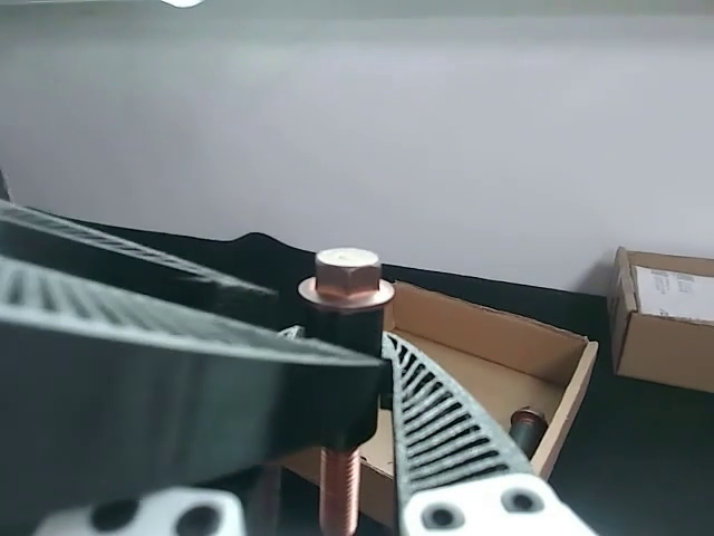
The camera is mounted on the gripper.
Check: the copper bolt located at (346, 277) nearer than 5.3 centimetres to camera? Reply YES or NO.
NO.
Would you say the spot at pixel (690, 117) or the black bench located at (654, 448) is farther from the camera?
The spot at pixel (690, 117).
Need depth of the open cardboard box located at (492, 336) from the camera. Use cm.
35.0 centimetres.
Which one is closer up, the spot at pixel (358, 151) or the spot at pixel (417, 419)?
The spot at pixel (417, 419).
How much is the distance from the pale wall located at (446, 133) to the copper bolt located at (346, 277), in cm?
34.7 centimetres.
